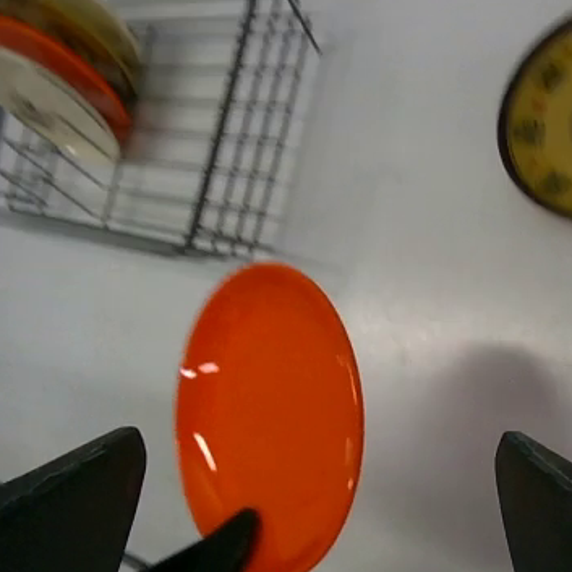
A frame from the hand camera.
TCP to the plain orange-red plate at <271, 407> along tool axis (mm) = 105
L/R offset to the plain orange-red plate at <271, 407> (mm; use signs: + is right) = -30
